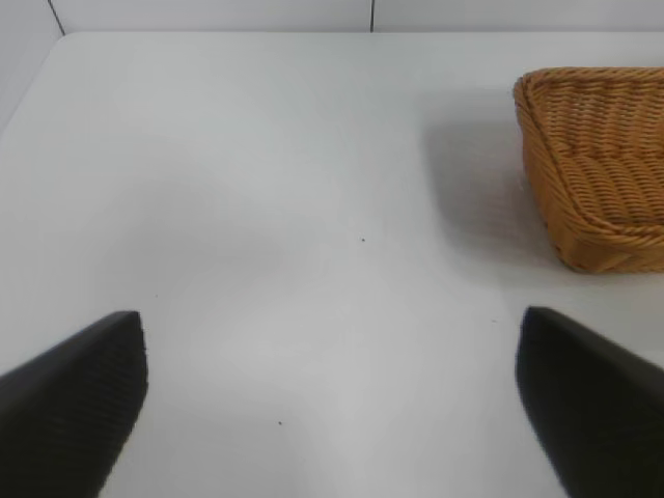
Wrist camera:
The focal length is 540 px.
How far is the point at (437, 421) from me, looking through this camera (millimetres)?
365
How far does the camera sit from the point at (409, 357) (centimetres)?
39.5
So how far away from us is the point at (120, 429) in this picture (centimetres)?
11.1
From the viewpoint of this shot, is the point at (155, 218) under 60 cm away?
Yes.
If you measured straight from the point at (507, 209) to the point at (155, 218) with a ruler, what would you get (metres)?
0.319
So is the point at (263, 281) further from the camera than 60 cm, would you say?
No.
